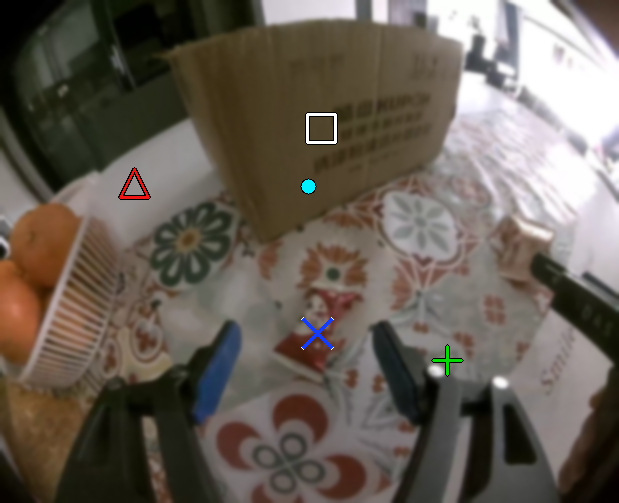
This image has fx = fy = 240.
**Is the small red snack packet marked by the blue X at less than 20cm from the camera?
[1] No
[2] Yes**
[2] Yes

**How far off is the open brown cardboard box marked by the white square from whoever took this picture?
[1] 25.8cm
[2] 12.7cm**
[2] 12.7cm

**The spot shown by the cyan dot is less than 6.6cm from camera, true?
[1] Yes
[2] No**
[2] No

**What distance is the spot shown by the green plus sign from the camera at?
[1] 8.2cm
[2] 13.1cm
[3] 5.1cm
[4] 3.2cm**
[2] 13.1cm

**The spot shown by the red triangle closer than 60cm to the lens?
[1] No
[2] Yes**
[2] Yes

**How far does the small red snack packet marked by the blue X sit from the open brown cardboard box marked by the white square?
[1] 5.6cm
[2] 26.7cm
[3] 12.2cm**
[3] 12.2cm

